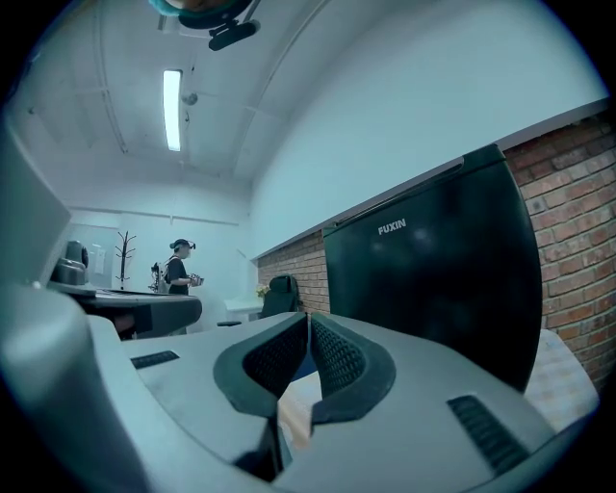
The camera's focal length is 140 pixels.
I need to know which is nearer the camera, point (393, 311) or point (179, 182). point (393, 311)
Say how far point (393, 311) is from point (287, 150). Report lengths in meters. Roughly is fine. approx 1.8 metres
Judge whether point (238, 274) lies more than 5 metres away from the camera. Nope.
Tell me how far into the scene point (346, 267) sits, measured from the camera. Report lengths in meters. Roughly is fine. Somewhere near 0.3 metres.
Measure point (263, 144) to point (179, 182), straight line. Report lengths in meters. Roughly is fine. Straight line: 1.8 metres.
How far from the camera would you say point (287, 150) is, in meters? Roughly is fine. Approximately 1.5 metres.
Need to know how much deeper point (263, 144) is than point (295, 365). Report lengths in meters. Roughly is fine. Point (263, 144) is 2.0 metres farther back.
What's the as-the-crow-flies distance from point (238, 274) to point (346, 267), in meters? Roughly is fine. It comes to 2.6 metres.
